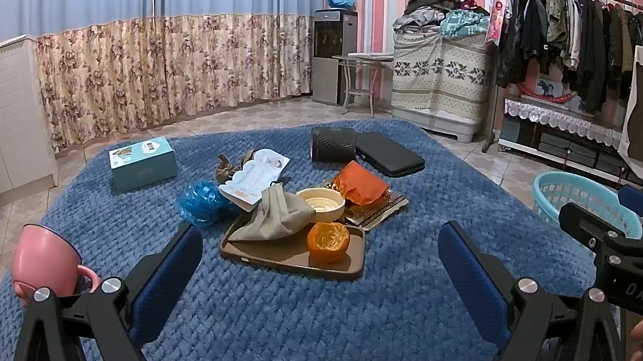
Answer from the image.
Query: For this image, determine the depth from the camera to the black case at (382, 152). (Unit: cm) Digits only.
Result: 50.1
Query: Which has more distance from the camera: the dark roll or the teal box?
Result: dark roll
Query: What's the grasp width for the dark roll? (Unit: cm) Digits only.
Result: 7.2
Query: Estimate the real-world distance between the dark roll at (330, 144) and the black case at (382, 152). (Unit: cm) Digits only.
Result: 9.9
